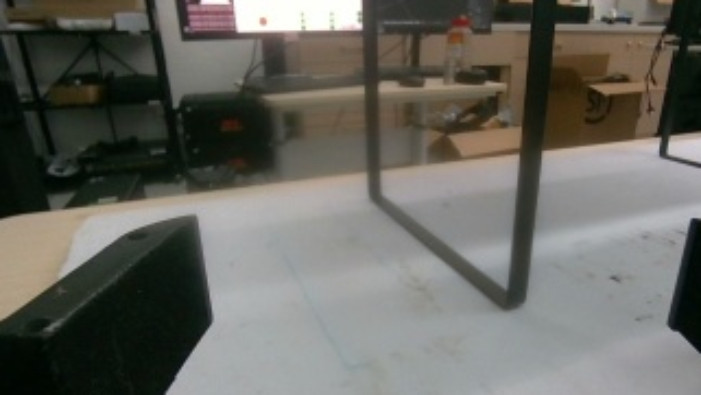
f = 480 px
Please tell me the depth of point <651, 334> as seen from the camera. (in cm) That's 21.2 centimeters.
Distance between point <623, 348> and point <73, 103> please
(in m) Close to 3.084 meters.
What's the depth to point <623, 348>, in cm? Somewhere near 20.5 centimeters.
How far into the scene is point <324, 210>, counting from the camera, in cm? I'd estimate 38.9 centimeters.
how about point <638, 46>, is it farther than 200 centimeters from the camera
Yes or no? Yes
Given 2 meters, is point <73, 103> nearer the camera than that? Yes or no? No
